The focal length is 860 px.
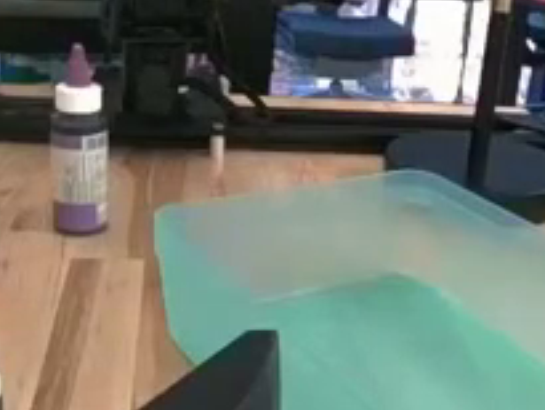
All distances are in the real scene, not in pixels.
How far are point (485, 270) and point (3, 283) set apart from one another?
0.276 metres

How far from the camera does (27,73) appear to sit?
101.7cm

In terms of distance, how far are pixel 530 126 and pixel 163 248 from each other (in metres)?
0.477

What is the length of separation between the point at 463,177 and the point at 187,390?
59.1 cm

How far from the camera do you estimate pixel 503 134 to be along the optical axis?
0.795m

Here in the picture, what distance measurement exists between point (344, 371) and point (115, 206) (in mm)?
248

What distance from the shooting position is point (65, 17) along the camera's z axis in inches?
39.18

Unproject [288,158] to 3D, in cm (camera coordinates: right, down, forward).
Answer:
(1.6, -3.9, 74.3)

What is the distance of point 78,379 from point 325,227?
166mm

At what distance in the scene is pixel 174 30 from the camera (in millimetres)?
725

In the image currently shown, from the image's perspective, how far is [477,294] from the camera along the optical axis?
1.643 feet

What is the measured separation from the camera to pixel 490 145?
0.720 meters

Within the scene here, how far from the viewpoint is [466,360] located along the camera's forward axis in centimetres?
45.2

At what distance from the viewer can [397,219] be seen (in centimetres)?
53.0

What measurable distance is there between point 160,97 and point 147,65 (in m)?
0.028

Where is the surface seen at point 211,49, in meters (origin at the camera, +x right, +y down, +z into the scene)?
(-0.051, -0.135, 0.760)

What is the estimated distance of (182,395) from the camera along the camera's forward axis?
86 millimetres

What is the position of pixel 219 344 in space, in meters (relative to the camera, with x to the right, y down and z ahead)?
(-0.024, 0.066, 0.408)
